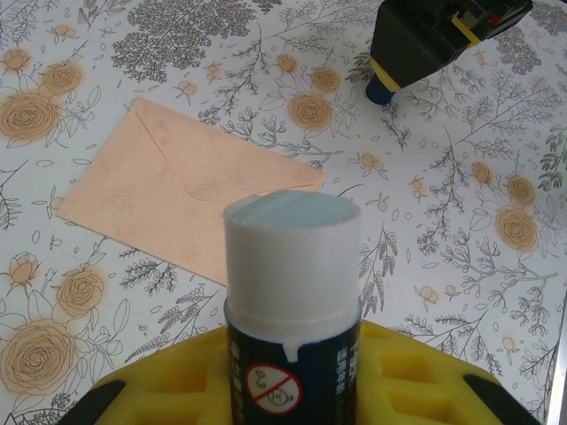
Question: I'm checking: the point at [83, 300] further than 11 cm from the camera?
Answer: yes

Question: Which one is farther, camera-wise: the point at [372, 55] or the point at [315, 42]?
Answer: the point at [315, 42]

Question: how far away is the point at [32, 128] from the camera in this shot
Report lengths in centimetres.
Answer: 25.3 cm

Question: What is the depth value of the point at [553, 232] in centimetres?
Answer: 29.5 cm

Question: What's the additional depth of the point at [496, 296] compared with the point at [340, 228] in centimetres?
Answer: 21.1 cm

